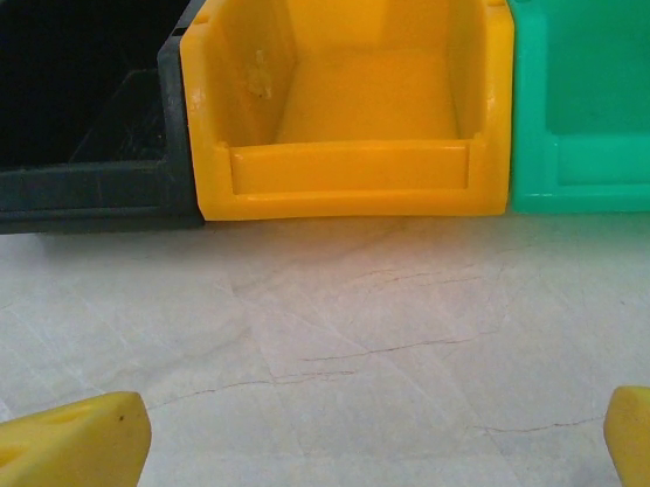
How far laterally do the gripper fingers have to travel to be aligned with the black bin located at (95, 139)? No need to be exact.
Left by 16 centimetres

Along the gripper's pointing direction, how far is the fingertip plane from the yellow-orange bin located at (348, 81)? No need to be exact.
About 23 centimetres

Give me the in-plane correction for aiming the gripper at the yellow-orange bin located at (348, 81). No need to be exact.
Left by 1 centimetre, up by 4 centimetres

